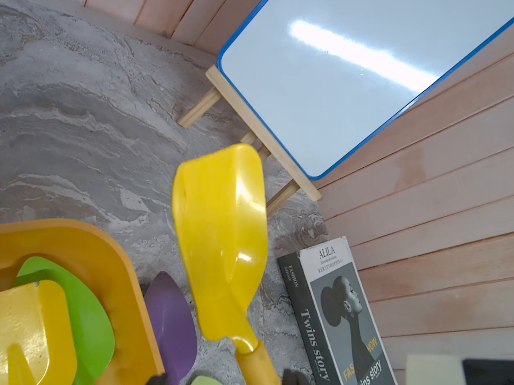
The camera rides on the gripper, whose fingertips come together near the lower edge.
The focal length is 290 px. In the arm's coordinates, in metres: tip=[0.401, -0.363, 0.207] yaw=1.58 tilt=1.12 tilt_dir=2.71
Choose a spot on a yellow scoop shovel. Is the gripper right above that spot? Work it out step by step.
Yellow scoop shovel: pixel (4, 340)
Where the gripper would land: (71, 382)
Offset right in the image: about -0.049 m
Offset up in the image: about 0.023 m
Image right, in the arm's axes = (cos(yaw), sin(yaw)) = (cos(1.58), sin(1.58)) = (-0.009, 1.000)
Image up, in the arm's axes = (-sin(yaw), cos(yaw)) = (-1.000, -0.009)
Move = offset right * image right + offset up * image up = -0.049 * (-0.009, 1.000) + 0.023 * (-1.000, -0.009) = (-0.023, -0.049) m
Target = tip + move = (0.401, -0.363) + (-0.023, -0.049) = (0.378, -0.412) m
Distance to move = sqrt((-0.023)^2 + (-0.049)^2) = 0.054 m
Lined up (within 0.02 m)? 0.054 >= 0.02, so no
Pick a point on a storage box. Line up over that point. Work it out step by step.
Storage box: pixel (354, 376)
Where the gripper would land: (71, 382)
Offset right in the image: about 0.384 m
Offset up in the image: about 0.006 m
Image right, in the arm's axes = (cos(yaw), sin(yaw)) = (cos(1.58), sin(1.58)) = (-0.009, 1.000)
Image up, in the arm's axes = (-sin(yaw), cos(yaw)) = (-1.000, -0.009)
Move = offset right * image right + offset up * image up = 0.384 * (-0.009, 1.000) + 0.006 * (-1.000, -0.009) = (-0.009, 0.384) m
Target = tip + move = (0.401, -0.363) + (-0.009, 0.384) = (0.392, 0.021) m
Distance to move = sqrt((-0.009)^2 + 0.384^2) = 0.384 m
Lined up already (within 0.02 m)? 0.384 >= 0.02, so no
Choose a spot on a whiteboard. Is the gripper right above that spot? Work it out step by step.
Whiteboard: pixel (359, 30)
Where the gripper would land: (71, 382)
Offset right in the image: about 0.168 m
Offset up in the image: about 0.324 m
Image right, in the arm's axes = (cos(yaw), sin(yaw)) = (cos(1.58), sin(1.58)) = (-0.009, 1.000)
Image up, in the arm's axes = (-sin(yaw), cos(yaw)) = (-1.000, -0.009)
Move = offset right * image right + offset up * image up = 0.168 * (-0.009, 1.000) + 0.324 * (-1.000, -0.009) = (-0.326, 0.165) m
Target = tip + move = (0.401, -0.363) + (-0.326, 0.165) = (0.075, -0.198) m
Distance to move = sqrt((-0.326)^2 + 0.165^2) = 0.365 m
Lined up (within 0.02 m)? 0.365 >= 0.02, so no
